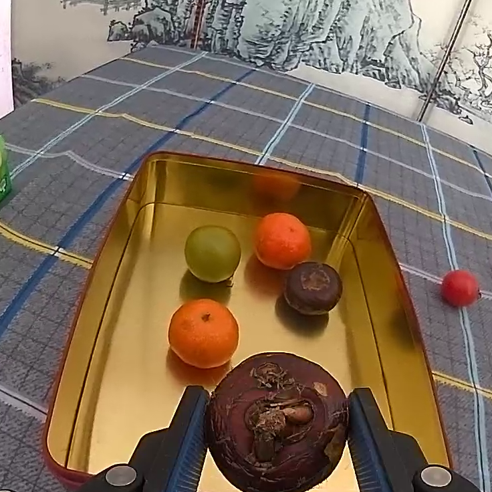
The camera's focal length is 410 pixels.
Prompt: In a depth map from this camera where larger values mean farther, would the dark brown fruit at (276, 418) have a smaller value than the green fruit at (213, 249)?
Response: yes

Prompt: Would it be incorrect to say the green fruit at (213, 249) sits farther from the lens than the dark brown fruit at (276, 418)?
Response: no

